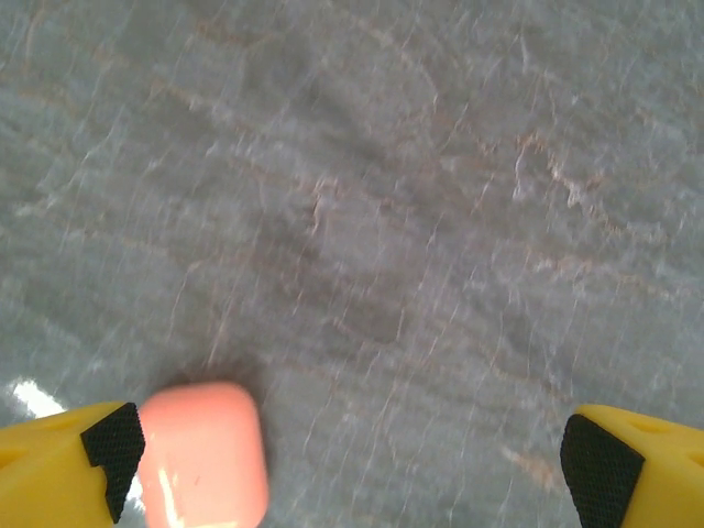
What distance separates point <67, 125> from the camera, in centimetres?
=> 15.6 cm
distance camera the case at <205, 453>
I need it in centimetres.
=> 15.5 cm
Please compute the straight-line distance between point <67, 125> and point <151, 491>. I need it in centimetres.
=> 13.5 cm
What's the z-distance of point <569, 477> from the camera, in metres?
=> 0.089 m
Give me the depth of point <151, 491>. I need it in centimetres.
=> 15.3 cm
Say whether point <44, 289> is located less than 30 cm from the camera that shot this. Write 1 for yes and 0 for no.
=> 1
